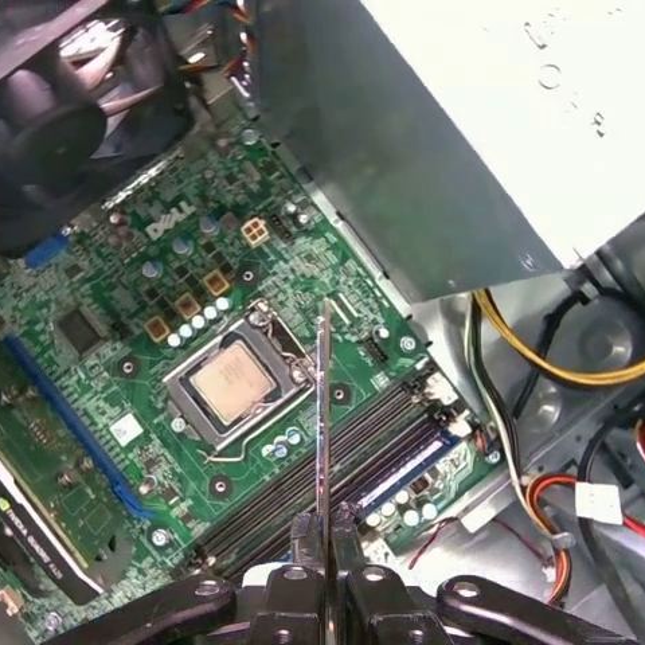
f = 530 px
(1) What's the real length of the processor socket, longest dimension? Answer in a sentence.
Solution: Physically, the processor socket is about 68 mm in length.
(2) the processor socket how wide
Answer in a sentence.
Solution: Width-wise, the processor socket comes in at 47 mm.
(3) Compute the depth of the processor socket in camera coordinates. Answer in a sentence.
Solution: The estimated depth of the processor socket from the camera is 262 mm.
